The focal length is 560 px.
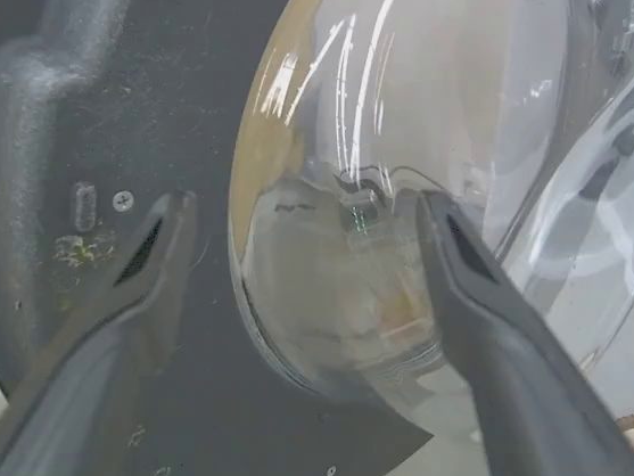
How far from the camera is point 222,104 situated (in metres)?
0.216

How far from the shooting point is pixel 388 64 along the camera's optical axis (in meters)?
0.214

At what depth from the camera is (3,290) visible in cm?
19.7

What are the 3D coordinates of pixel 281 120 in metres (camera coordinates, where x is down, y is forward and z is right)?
(-0.048, 0.222, -0.015)

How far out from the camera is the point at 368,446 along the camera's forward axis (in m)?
0.387

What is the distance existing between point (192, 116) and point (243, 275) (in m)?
0.078

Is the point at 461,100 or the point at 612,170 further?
the point at 612,170

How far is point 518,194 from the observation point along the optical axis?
0.818 feet

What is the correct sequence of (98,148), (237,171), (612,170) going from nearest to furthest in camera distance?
(98,148), (237,171), (612,170)

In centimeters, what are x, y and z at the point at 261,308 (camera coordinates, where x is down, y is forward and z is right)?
(3.3, 26.4, -2.7)

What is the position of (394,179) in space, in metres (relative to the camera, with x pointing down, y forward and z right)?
(-0.023, 0.223, 0.031)

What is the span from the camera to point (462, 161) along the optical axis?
9.22 inches

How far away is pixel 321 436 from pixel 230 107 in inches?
8.50

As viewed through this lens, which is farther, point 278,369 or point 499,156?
point 278,369

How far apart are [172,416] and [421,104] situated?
0.179 metres

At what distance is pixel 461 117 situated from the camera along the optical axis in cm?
23.0

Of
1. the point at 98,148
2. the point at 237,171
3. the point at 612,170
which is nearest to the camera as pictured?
the point at 98,148

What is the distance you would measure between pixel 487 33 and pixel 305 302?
142 mm

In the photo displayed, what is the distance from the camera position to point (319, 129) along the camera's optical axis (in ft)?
0.715

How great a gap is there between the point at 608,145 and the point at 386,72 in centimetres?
13.2

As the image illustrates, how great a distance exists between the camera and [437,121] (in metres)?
0.226

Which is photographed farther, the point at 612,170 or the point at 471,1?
the point at 612,170

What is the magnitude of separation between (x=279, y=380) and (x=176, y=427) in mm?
58
